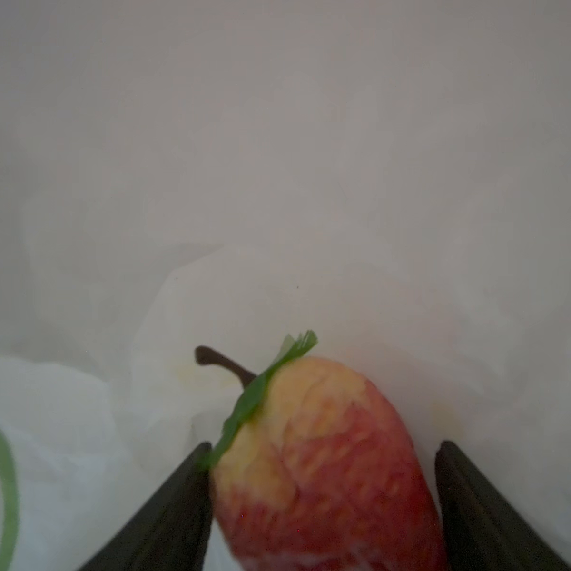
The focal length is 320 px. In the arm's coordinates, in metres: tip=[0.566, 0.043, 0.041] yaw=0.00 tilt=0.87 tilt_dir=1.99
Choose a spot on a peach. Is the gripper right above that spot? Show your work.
Peach: pixel (318, 475)
Where the gripper would land: (321, 460)
Error right in the picture ~ 0.009 m
Error up in the picture ~ 0.001 m
Picture right, in the arm's axes = (cos(yaw), sin(yaw)) = (cos(0.00), sin(0.00)) = (1.000, 0.000)
Picture up, in the arm's axes = (-sin(yaw), cos(yaw)) = (0.000, 1.000)
Move = error right * picture right + error up * picture up = 0.009 * (1.000, 0.000) + 0.001 * (0.000, 1.000) = (0.009, 0.001) m
Goal = tip + move = (0.566, 0.043) + (0.009, 0.001) = (0.575, 0.044) m
Length of the move = sqrt(0.009**2 + 0.001**2) = 0.009 m
Lined up (within 0.02 m)? 0.009 < 0.02, so yes
